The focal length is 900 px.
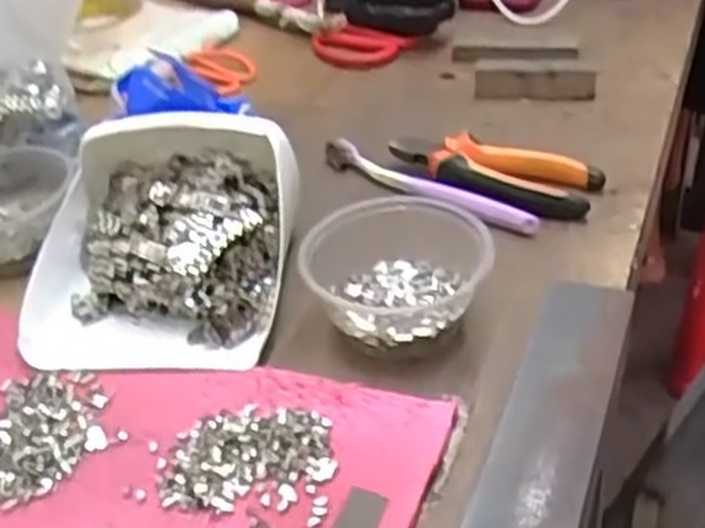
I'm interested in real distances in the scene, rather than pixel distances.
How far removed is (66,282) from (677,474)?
0.760 metres

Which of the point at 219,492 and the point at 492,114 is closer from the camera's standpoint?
the point at 219,492

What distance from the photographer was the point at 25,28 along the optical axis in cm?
74.2

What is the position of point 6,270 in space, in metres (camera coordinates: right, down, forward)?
(-0.235, 0.004, 0.602)

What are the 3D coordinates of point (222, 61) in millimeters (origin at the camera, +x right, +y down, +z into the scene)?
(-119, -186, 822)

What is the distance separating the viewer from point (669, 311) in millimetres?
1388

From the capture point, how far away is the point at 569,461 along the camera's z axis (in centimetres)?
43.4

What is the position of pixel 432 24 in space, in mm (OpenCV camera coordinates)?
(74, -222, 832)

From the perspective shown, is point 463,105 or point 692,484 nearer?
point 463,105

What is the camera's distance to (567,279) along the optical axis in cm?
54.9

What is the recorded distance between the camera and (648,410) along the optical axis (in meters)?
1.365

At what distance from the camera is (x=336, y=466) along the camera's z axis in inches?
17.09

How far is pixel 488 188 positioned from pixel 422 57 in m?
0.254

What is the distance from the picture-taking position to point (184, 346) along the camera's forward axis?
1.701ft

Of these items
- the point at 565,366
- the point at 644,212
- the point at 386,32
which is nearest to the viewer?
the point at 565,366

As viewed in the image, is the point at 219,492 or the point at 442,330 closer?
the point at 219,492

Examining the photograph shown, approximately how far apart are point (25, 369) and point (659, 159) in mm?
460

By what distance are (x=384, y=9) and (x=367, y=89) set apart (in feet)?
0.384

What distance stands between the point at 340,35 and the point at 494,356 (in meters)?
0.457

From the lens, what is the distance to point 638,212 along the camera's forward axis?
23.30 inches

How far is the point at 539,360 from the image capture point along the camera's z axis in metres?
0.493

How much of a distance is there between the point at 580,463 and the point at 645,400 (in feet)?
3.277

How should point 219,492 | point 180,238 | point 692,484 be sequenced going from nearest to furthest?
point 219,492 < point 180,238 < point 692,484
